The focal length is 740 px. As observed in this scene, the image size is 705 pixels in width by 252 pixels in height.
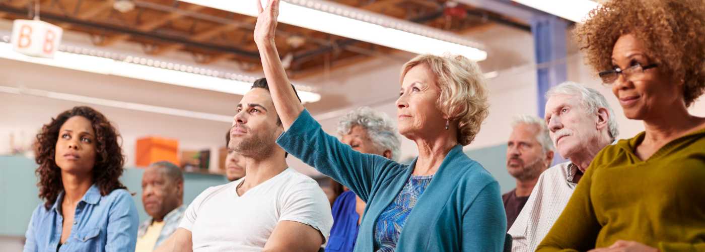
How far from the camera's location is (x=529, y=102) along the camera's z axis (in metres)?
7.52

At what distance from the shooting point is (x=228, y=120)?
9953mm

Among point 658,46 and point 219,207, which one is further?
point 219,207

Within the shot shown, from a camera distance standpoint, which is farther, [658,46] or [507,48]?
[507,48]

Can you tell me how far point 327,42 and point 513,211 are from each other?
569 cm

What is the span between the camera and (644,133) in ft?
4.41

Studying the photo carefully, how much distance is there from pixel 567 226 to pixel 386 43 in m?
4.26

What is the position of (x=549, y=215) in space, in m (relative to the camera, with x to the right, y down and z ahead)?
(0.57, 0.26, 2.16)

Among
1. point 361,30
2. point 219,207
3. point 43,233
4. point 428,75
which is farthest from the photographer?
point 361,30

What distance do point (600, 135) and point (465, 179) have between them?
0.78m

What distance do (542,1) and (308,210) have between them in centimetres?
287

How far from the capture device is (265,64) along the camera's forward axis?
1930mm

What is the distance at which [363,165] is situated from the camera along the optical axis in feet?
6.52

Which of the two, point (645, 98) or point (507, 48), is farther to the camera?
point (507, 48)

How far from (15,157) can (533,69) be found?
5003mm

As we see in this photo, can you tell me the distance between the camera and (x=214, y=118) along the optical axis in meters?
9.70

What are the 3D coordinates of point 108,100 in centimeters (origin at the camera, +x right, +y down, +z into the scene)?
(-292, -30, 888)

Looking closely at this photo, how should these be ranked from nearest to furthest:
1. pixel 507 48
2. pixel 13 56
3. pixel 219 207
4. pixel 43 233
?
pixel 219 207, pixel 43 233, pixel 13 56, pixel 507 48

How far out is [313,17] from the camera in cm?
484

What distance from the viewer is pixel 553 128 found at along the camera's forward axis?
2326 mm

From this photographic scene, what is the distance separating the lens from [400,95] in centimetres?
197

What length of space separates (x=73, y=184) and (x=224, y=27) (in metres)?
5.30

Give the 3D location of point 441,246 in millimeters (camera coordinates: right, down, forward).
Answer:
(196, 265, 1641)
